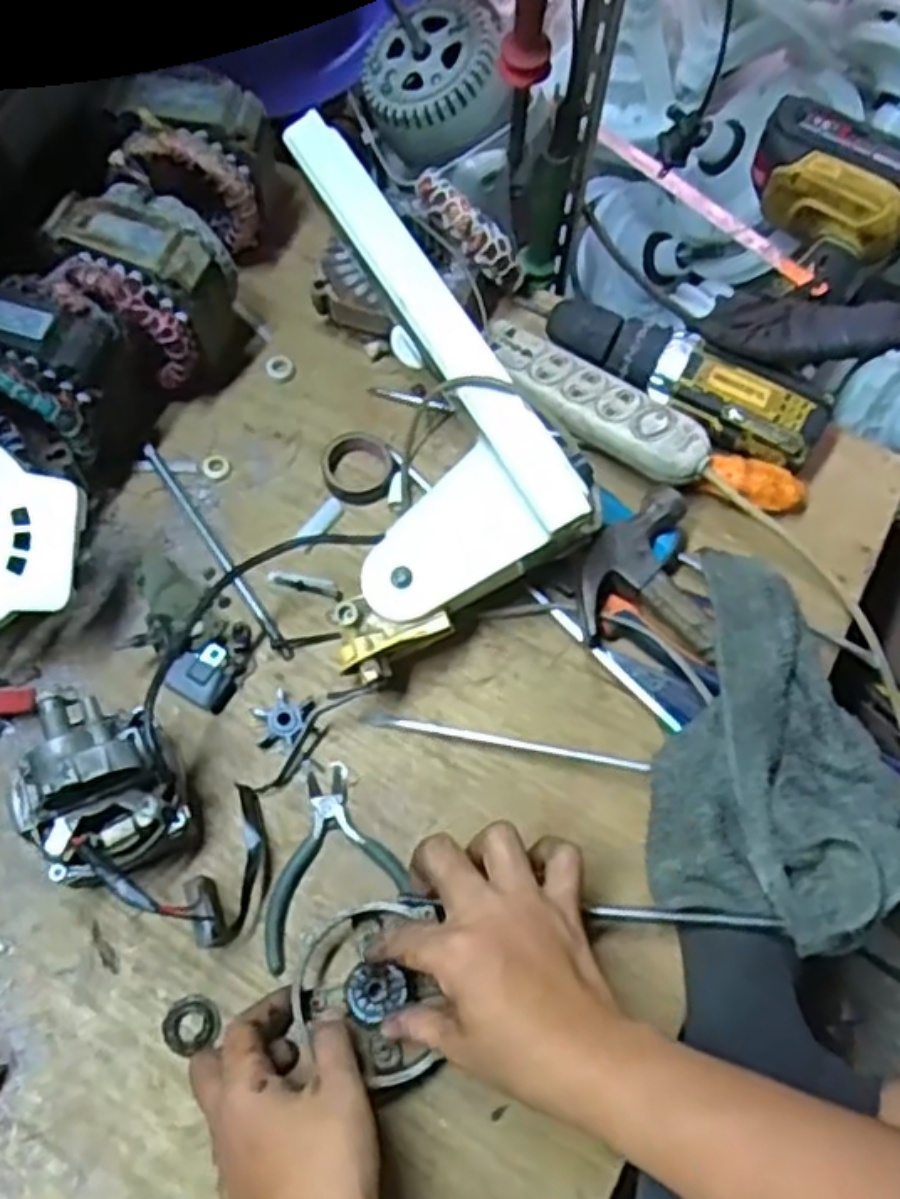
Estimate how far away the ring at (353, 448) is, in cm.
63.4
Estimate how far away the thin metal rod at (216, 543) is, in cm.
60.7
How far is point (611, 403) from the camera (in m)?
0.620
